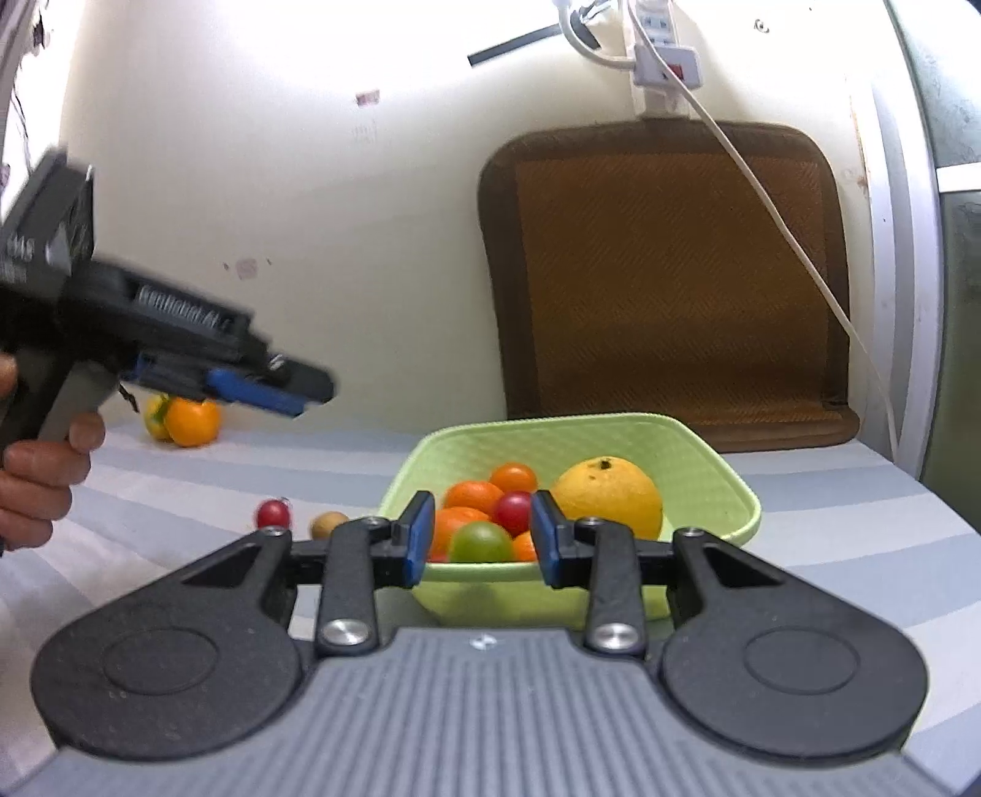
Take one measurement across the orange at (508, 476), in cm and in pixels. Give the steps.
Physical size ≈ 3.0 cm
Edge pixels: (490, 476), (536, 477)
Size in the image = √((536 − 490)² + (477 − 476)²) = 46 px
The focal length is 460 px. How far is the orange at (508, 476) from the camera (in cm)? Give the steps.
Distance = focal length × physical size ÷ size in the image = 460 × 3.0 ÷ 46 = 30.0 cm
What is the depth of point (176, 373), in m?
0.21
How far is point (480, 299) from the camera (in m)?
0.46
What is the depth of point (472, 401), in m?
0.50
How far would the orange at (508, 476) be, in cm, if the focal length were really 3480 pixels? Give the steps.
Distance = focal length × physical size ÷ size in the image = 3480 × 3.0 ÷ 46 = 227.0 cm
